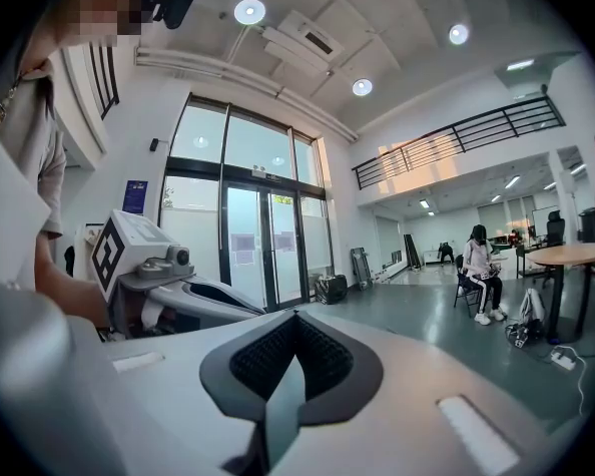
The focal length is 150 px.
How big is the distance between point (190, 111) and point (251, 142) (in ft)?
4.82

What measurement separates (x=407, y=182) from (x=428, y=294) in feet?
8.86

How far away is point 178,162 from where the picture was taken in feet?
6.32

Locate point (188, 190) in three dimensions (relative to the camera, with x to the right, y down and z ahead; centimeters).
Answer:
(-175.9, -75.7, 208.3)

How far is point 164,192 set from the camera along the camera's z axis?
1.84 metres

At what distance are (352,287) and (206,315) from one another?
13.660ft

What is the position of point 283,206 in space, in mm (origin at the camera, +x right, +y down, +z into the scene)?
(-290, -664, 3178)

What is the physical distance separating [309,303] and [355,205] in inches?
120.90

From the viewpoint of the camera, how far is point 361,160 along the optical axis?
440.5 centimetres

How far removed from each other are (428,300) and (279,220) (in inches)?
129.55

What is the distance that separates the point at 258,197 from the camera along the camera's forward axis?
2828 mm

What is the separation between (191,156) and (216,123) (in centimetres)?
100.7

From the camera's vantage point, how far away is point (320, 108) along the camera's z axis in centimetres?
332.8

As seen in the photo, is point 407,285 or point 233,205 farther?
point 407,285

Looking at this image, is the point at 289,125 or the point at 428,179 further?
the point at 289,125

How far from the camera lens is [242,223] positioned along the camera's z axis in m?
2.59

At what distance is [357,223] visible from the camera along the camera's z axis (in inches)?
168.01

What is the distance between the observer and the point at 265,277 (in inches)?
106.80

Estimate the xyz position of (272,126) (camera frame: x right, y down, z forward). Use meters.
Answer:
(-0.633, -2.851, 3.333)

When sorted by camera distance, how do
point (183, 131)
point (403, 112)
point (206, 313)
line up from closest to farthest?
point (206, 313), point (183, 131), point (403, 112)

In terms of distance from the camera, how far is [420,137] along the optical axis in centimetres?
285.1

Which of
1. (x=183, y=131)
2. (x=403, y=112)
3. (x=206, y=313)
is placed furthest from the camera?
(x=403, y=112)
